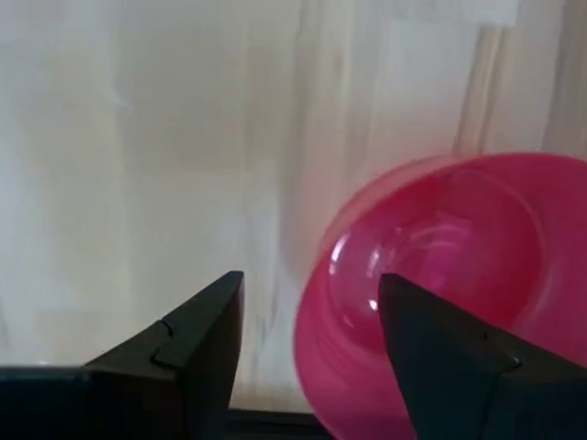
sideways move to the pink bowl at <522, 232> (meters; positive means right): 0.090
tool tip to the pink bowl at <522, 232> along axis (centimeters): 5.7
